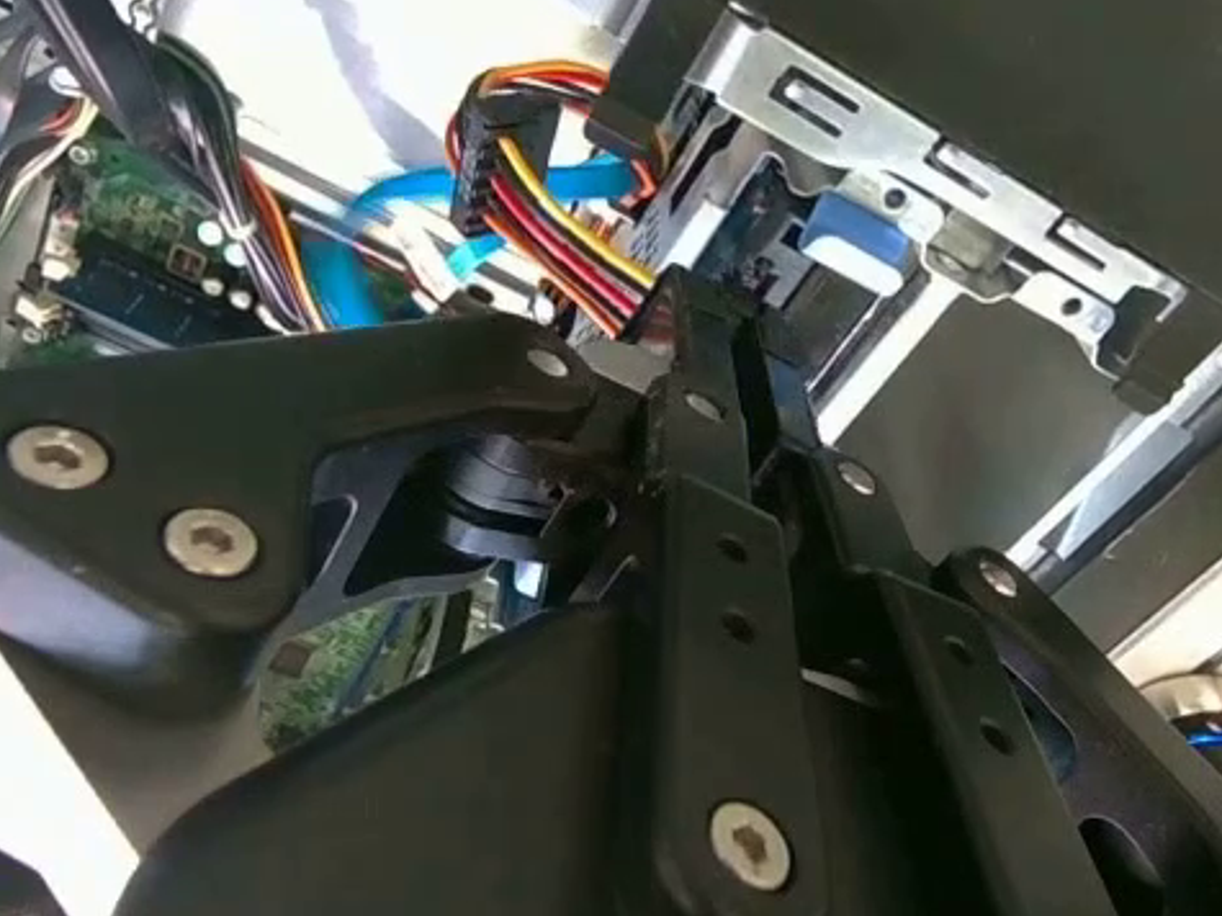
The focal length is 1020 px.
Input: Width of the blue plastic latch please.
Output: 1.0cm
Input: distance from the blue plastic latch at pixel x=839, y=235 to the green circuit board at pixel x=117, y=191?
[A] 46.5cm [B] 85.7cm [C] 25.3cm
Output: C
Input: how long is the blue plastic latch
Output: 1.7cm
